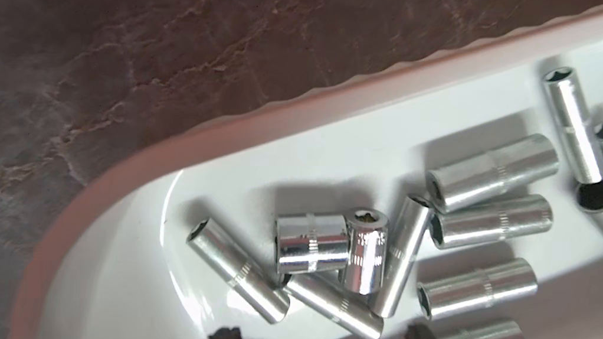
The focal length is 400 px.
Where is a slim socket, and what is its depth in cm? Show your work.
Pixel: (209, 237)
Edge pixels: (196, 226), (284, 316)
Size in the image = √((284 − 196)² + (316 − 226)²) = 126 px
Physical size ≈ 4.9 cm
Depth = focal length × physical size / size in the image = 400 × 4.9 / 126 = 15.6 cm
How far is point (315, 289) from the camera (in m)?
0.155
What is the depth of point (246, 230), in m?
0.153
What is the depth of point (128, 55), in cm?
13.5
